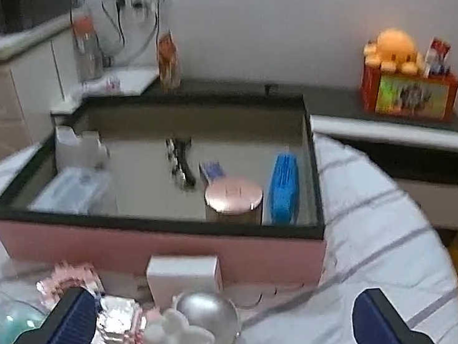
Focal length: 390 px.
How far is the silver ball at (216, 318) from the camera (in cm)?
25.2
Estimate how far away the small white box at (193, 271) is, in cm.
28.3
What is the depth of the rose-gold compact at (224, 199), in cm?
29.1
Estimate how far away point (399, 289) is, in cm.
27.7
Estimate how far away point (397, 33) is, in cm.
110.3
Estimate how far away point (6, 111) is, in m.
1.13
